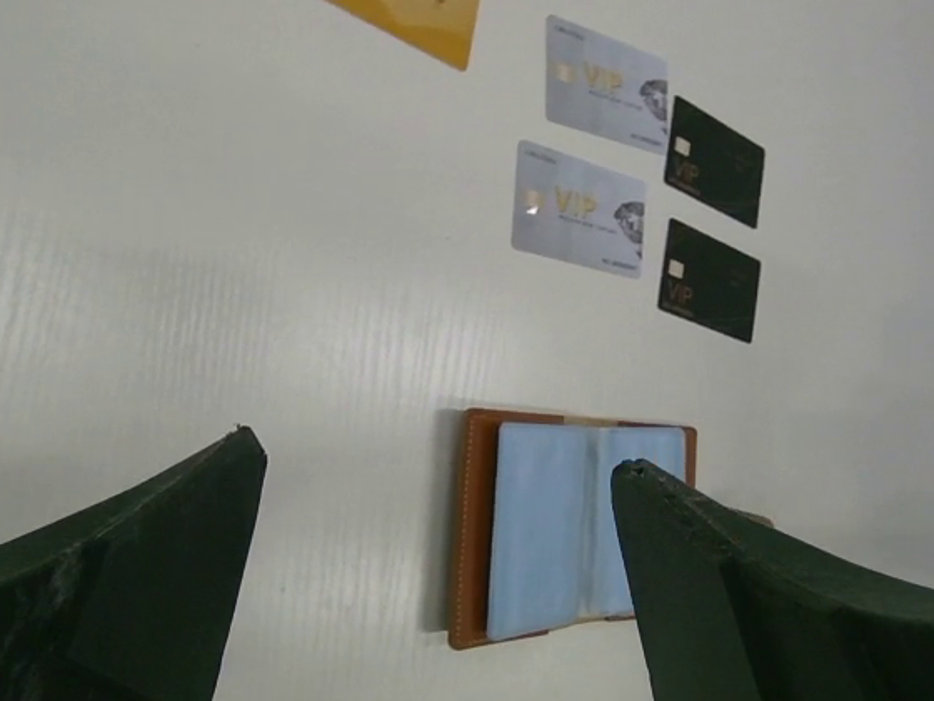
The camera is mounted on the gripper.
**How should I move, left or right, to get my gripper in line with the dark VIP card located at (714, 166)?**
For the dark VIP card located at (714, 166), it's right.

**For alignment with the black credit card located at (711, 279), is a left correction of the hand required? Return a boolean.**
false

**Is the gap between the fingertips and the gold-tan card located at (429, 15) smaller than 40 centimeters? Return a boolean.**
true

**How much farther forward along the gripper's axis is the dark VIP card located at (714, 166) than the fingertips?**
Something like 27.0 centimeters.

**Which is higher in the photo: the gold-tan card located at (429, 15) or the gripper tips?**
The gold-tan card located at (429, 15) is higher in the photo.

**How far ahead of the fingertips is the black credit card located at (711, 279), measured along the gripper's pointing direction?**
Approx. 21.6 centimeters.

